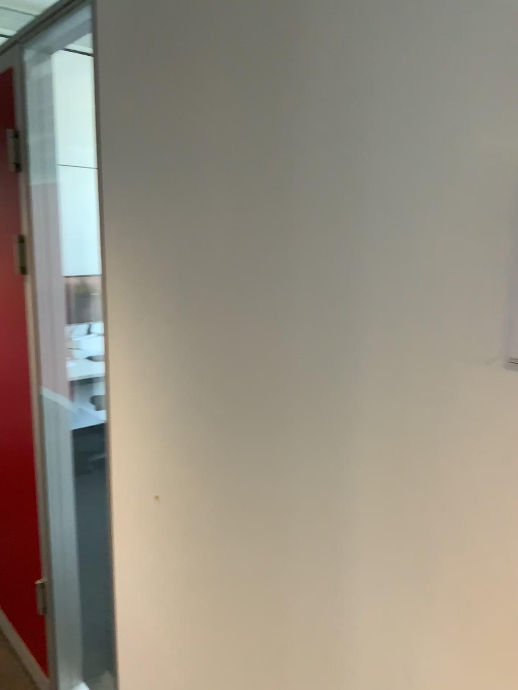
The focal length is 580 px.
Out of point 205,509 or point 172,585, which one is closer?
point 205,509

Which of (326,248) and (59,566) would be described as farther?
(59,566)

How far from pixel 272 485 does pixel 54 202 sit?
1.20 meters

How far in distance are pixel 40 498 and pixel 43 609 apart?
42cm

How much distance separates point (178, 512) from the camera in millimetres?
1220

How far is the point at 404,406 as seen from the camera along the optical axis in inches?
29.3

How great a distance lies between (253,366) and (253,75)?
18.3 inches

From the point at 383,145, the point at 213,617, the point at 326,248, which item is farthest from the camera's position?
the point at 213,617

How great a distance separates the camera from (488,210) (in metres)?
0.63

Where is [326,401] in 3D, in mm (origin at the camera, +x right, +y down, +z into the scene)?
(102, 95, 854)

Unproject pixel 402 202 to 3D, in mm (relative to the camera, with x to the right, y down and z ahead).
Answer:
(179, -169, 718)

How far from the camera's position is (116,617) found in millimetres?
1535

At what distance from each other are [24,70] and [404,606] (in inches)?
68.8

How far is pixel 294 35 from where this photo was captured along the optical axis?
2.72ft

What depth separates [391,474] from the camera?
77 centimetres

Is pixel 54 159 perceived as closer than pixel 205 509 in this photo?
No

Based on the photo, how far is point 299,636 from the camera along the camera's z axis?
0.97 metres

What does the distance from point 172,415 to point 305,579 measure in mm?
427

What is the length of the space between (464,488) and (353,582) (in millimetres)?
264

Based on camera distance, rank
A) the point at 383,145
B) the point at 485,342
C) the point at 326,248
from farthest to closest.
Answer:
the point at 326,248
the point at 383,145
the point at 485,342

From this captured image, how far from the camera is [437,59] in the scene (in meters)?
0.67

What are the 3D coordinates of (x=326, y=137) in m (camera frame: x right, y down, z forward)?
(0.10, -0.28, 0.80)

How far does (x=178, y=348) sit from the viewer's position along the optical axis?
3.74 ft
